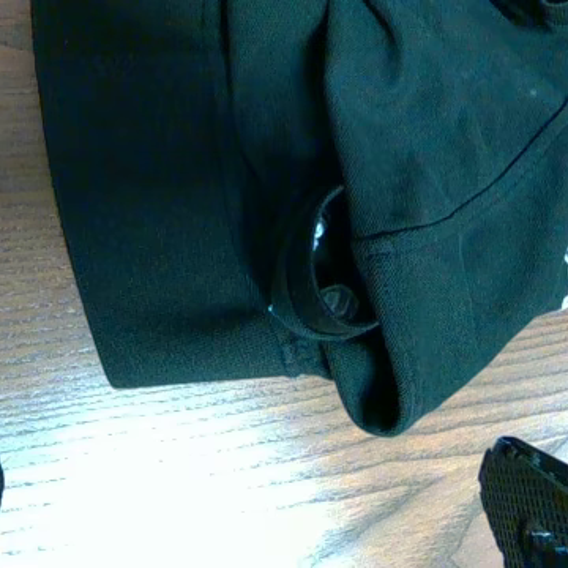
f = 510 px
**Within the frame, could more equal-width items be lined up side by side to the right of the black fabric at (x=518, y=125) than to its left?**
no

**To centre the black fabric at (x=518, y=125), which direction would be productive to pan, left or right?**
right

